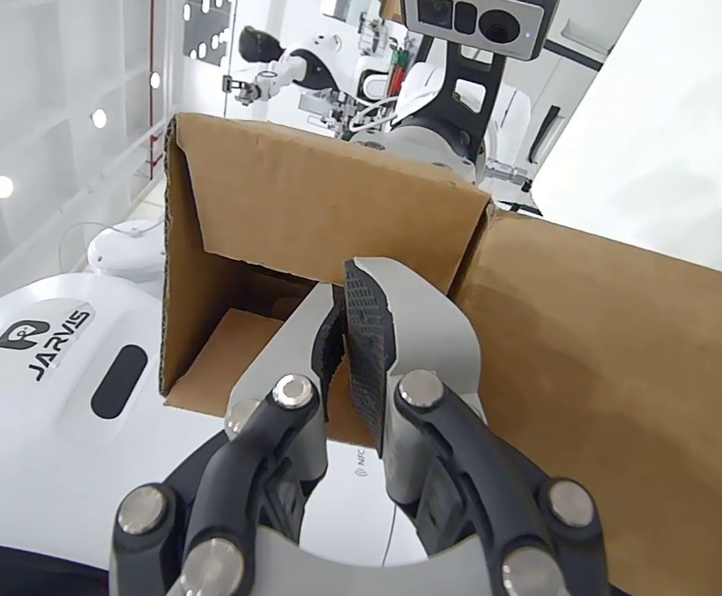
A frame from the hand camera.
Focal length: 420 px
- I'm trying to figure out if the spot at pixel (377, 307) or the carton wall at (309, 206) is closer to the camera. Which?
A: the spot at pixel (377, 307) B: the carton wall at (309, 206)
- A
- How much distance lies between the spot at pixel (377, 307) and the carton wall at (309, 206), point to point?
A: 11.2 cm B: 16.1 cm C: 7.8 cm D: 5.4 cm
- D
- How far is the spot at pixel (571, 561) from me, looking through this camera?
A: 3.7 cm B: 2.2 cm C: 6.4 cm D: 1.3 cm
- C
